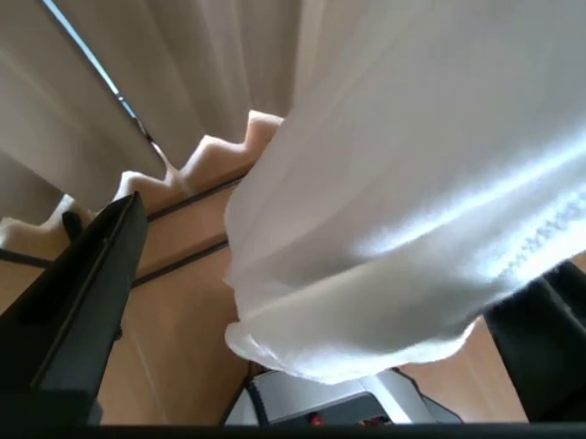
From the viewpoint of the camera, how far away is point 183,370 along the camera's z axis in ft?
3.617

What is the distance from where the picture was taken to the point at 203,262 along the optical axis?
117.6 cm

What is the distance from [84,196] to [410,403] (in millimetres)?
953

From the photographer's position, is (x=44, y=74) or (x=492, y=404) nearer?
(x=44, y=74)

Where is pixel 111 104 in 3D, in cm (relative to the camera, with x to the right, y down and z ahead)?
(-35.5, -22.6, 75.8)

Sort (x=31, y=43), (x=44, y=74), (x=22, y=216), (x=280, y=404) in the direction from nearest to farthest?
(x=31, y=43) → (x=44, y=74) → (x=280, y=404) → (x=22, y=216)

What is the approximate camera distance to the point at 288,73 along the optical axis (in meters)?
1.015

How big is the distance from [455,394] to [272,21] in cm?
106.2

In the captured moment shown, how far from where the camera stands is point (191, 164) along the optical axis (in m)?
1.244

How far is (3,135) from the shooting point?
27.15 inches

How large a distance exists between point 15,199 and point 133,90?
50.6 centimetres

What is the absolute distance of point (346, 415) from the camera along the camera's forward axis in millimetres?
882

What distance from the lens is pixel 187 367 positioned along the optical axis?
110.4cm

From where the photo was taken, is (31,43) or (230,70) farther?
(230,70)

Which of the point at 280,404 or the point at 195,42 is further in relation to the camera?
the point at 280,404

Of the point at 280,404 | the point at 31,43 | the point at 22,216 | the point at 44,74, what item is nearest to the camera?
the point at 31,43

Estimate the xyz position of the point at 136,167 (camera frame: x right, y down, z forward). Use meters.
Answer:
(-0.451, -0.149, 1.119)

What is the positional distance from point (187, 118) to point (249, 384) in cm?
67.9

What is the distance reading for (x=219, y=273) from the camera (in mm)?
1167

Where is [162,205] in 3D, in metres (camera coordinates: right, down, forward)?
(-0.402, -0.043, 1.209)

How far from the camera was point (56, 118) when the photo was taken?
31.49 inches

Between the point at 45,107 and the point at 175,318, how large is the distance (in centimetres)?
65.2

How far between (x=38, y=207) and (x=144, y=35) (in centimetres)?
67.1
